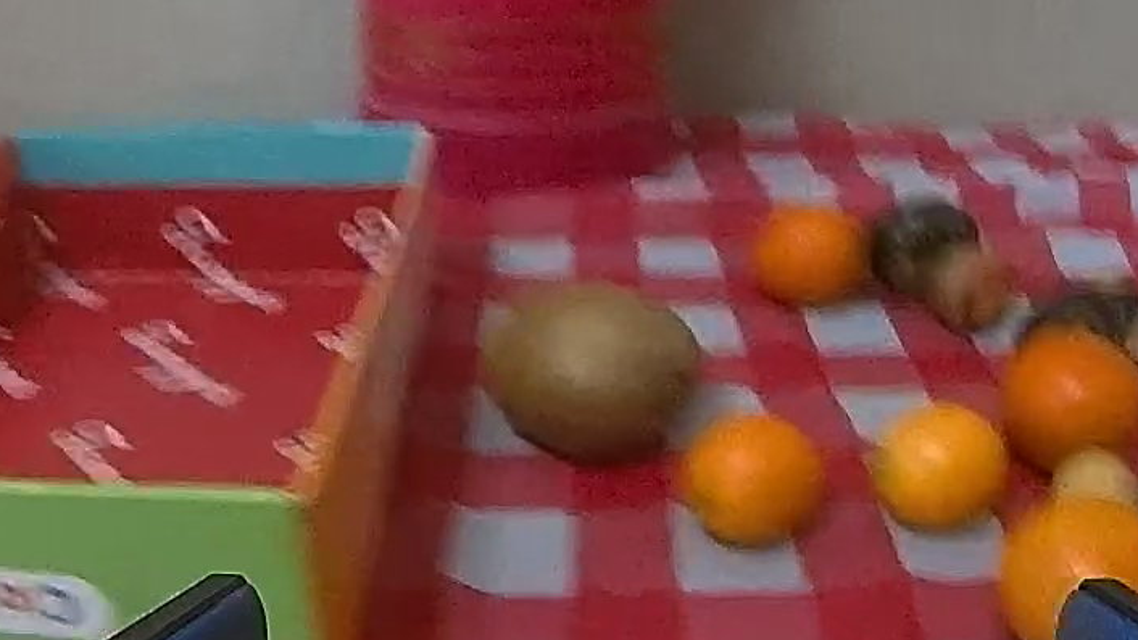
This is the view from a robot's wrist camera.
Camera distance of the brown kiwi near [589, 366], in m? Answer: 0.323 m.
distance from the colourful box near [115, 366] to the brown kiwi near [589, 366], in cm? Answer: 16.7 cm.
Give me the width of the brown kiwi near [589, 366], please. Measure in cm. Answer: 5.6 cm.
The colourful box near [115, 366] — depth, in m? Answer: 0.368 m.
